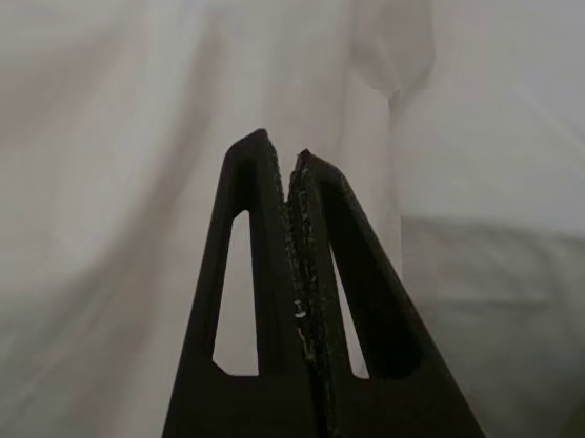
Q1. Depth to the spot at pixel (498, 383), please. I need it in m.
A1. 0.461 m

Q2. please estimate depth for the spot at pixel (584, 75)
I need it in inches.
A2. 17.4 in

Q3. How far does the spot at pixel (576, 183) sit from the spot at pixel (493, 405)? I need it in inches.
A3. 6.7 in

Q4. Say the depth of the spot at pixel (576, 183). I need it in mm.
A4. 397 mm

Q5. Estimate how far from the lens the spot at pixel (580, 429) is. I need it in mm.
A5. 500 mm

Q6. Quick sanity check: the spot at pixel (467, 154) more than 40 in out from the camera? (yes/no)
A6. no

